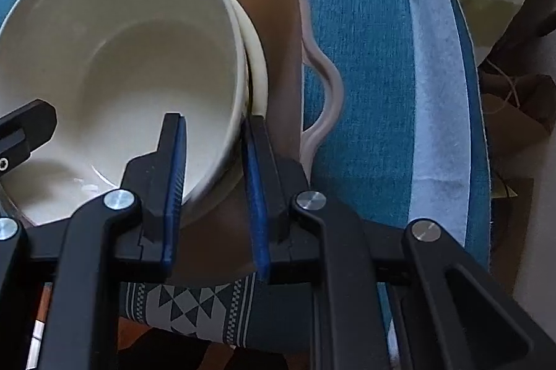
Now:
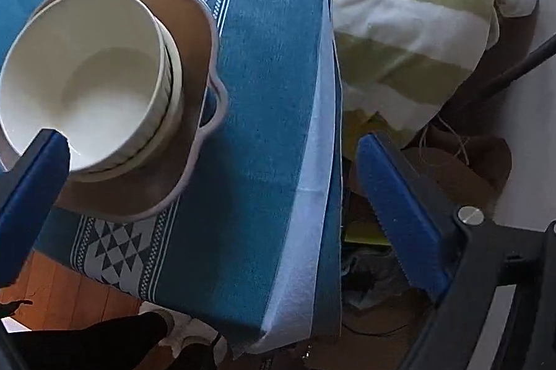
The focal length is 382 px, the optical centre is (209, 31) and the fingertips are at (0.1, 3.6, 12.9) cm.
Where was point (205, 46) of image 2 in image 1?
[286, 0]
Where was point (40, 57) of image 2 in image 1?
[38, 53]
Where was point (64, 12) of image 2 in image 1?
out of view
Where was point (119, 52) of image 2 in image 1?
[152, 28]
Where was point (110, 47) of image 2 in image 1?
[138, 23]
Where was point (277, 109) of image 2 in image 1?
[372, 81]
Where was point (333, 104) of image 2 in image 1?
[460, 62]
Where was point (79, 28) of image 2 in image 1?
[89, 2]
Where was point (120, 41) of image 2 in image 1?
[151, 11]
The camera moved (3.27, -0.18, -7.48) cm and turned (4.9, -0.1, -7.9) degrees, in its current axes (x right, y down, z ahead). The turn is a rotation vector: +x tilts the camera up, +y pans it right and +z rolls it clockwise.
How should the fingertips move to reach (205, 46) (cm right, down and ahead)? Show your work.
In image 1: (286, 0)
Lens distortion: small
With the camera's turn undone = (286, 0) rotated by (-4.9, 0.1, 7.9) degrees = (288, 44)
Shift in x = 288 - 205 = 83 px
Pixels from centre = 288 - 209 = 79 px
Depth = (focal length × move right - pixels from centre × move ahead) / shift = (382 × 3.27 - 79 × (-7.48)) / 83 = (1249.14 - (-590.92)) / 83 = 1840.06 / 83 = 22.2 cm
Right of the camera = (x - centre x) × depth / focal length = (205 - 209) × 22.2 / 382 = -0.2 cm
Down from the camera = (y - centre y) × depth / focal length = (46 - 31) × 22.2 / 382 = 0.9 cm
From the fingertips = (right, down, depth) - fingertips = (-0.2, 0.9, 22.2) - (0.1, 3.6, 12.9) = (-0.3, -2.7, 9.3) cm
Between the fingers? no
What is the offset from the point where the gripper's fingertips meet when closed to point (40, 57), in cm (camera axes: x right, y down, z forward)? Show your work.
In image 1: (38, 53)
Lens distortion: too large to triangulate
Estimated depth ≈ 23.1 cm
Right of the camera ≈ -11.0 cm
Down from the camera ≈ 1.7 cm
From the fingertips = (right, down, depth) - fingertips = (-11.0, 1.7, 23.1) - (0.1, 3.6, 12.9) = (-11.1, -1.9, 10.2) cm
Between the fingers? no
